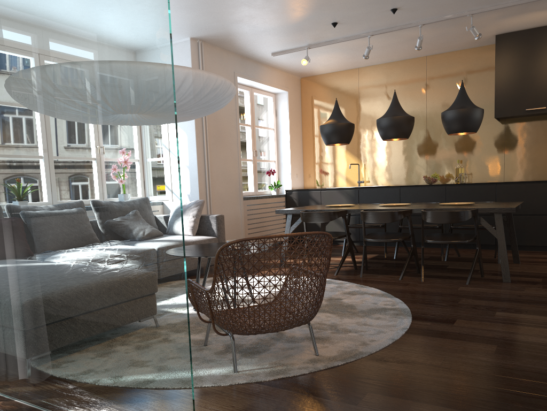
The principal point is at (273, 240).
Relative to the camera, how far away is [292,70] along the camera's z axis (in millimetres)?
7632

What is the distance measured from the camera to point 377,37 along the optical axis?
239 inches

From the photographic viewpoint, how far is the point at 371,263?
559 cm

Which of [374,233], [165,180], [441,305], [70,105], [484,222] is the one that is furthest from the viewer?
[374,233]

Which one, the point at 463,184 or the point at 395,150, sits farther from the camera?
the point at 395,150

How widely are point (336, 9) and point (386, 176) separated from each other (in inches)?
123

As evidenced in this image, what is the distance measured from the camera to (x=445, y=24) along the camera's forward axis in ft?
18.5

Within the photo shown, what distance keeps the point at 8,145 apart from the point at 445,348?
7.98 ft

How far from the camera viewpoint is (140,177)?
5.33ft

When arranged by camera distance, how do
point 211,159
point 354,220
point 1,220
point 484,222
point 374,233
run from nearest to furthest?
point 1,220 < point 484,222 < point 374,233 < point 211,159 < point 354,220

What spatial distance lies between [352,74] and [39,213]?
21.9 ft

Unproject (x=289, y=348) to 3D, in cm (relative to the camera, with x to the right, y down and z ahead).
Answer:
(10, 63, 276)

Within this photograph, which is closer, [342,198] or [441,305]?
[441,305]

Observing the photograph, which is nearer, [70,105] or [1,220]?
[70,105]

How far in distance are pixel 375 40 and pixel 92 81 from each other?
5331 mm

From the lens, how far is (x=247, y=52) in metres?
6.47

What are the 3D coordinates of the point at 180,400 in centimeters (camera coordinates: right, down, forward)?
(-32, 55, 165)

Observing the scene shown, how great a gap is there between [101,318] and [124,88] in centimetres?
86

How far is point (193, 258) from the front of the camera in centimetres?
505

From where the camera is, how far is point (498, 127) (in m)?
6.66

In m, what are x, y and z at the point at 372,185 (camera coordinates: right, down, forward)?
(1.61, -0.90, 7.72)

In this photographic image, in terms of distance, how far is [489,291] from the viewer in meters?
3.97

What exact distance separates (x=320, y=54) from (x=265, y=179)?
48163mm
